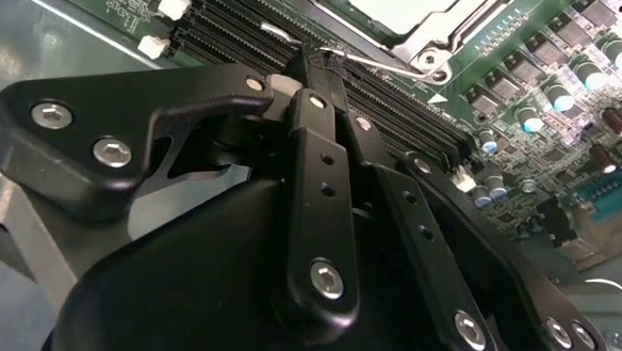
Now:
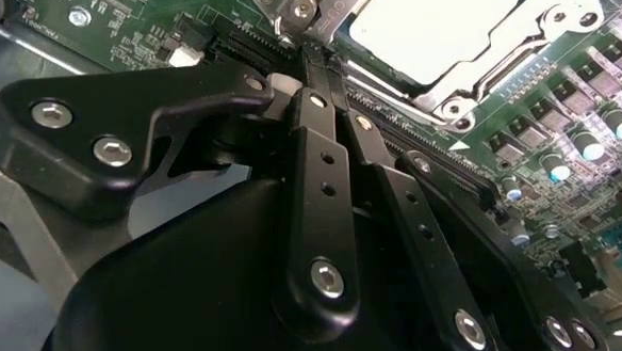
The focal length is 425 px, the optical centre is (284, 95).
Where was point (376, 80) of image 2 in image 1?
[355, 31]
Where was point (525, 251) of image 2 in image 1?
[505, 206]
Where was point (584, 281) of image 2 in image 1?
[557, 232]
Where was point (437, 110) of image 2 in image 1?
[413, 61]
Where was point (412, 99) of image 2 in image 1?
[389, 50]
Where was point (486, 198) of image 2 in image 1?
[463, 150]
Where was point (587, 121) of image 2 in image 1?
[561, 74]
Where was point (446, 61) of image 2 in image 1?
[421, 12]
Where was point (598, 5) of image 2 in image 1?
out of view
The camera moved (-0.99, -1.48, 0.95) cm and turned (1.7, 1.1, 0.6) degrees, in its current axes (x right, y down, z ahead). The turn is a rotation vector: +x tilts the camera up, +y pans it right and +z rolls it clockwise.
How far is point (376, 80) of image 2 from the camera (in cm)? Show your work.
Match in image 1: (355, 31)
Lens distortion: small
Without the rotation = (355, 31) rotated by (-1.7, -1.1, -0.6) degrees = (346, 43)
Parallax in y = 43 - 80 = -37 px
Pixels from centre = 43 - 95 = -52 px
Depth = (focal length * move down - pixels from centre * move ahead) / parallax = (425 * (-1.48) - (-52) * 0.95) / (-37) = (-629 - (-49.4)) / (-37) = -579.6 / (-37) = 15.7 cm
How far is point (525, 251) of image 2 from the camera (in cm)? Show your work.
Match in image 1: (505, 206)
Lens distortion: small
Without the rotation = (505, 206) rotated by (-1.7, -1.1, -0.6) degrees = (498, 216)
Parallax in y = 216 - 251 = -35 px
Pixels from centre = 216 - 95 = 121 px
Depth = (focal length * move down - pixels from centre * move ahead) / parallax = (425 * (-1.48) - 121 * 0.95) / (-35) = (-629 - 114.95) / (-35) = -743.95 / (-35) = 21.3 cm
